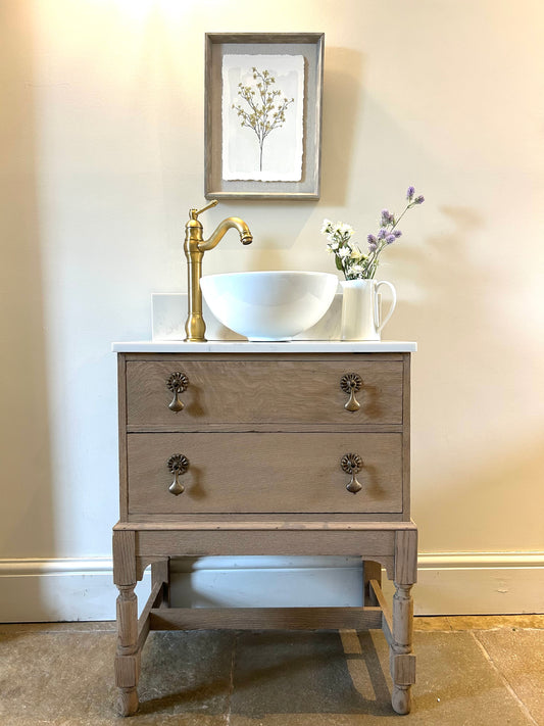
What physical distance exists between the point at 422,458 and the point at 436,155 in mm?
844

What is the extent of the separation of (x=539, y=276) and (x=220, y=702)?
1.35 metres

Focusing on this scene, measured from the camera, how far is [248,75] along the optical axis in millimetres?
1350

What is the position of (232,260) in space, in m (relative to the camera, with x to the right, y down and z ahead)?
(-0.11, -0.28, 1.39)

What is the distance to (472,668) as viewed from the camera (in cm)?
120

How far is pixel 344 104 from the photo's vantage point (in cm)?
137

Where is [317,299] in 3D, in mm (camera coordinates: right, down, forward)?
(97, -133, 1065)

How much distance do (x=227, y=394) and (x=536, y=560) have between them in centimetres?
107

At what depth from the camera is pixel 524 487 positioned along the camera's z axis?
57.2 inches

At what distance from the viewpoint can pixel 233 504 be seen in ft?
3.36

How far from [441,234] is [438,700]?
1.14 m

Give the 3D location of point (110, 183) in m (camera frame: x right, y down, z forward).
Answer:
(-0.44, -0.49, 1.38)

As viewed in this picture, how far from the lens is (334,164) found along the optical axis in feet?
4.54

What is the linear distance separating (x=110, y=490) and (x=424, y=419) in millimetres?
907

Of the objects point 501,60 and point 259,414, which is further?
point 501,60

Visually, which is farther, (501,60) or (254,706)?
(501,60)

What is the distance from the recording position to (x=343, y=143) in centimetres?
138

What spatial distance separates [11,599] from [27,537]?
17 centimetres

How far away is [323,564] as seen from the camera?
143cm

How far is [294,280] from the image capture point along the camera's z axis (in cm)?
103

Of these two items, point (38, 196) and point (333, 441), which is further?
point (38, 196)
